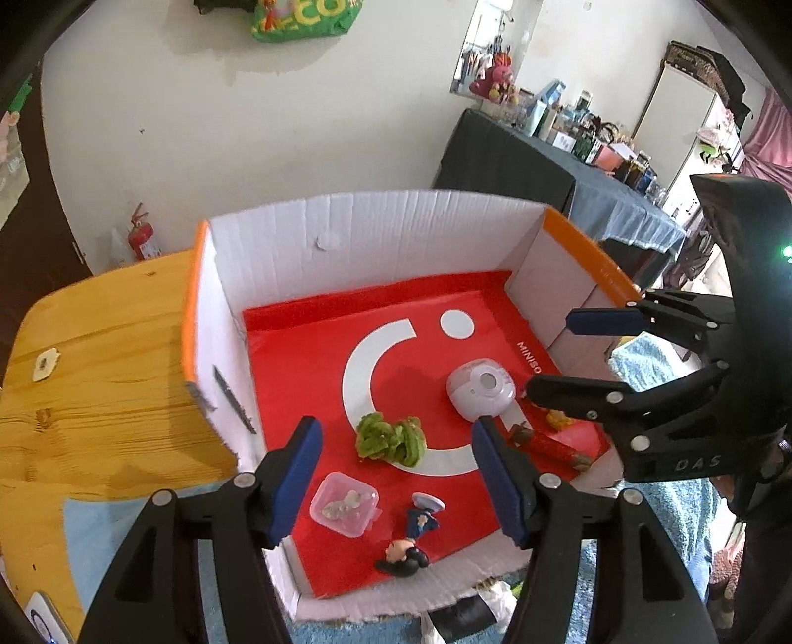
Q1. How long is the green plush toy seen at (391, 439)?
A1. 43 millimetres

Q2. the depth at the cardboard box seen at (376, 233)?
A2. 204 millimetres

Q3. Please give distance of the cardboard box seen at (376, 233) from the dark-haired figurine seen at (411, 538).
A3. 196 millimetres

